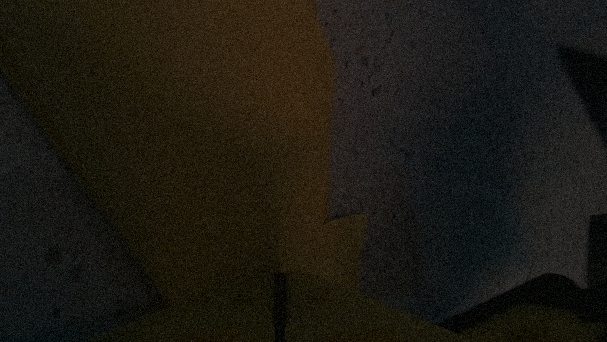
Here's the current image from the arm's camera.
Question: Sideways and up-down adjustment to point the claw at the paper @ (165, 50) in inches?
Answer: Left 0.7 in, then up 2.0 in

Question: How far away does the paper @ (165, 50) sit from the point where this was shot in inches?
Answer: Approx. 2.7 in

